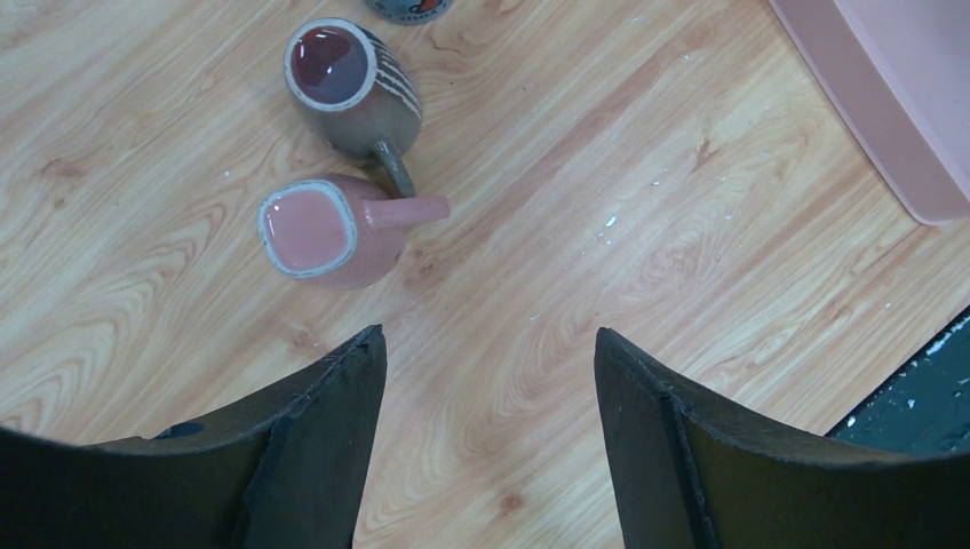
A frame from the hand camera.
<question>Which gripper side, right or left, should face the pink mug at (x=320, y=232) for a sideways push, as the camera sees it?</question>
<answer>left</answer>
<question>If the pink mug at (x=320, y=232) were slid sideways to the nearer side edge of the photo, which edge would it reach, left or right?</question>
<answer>left</answer>
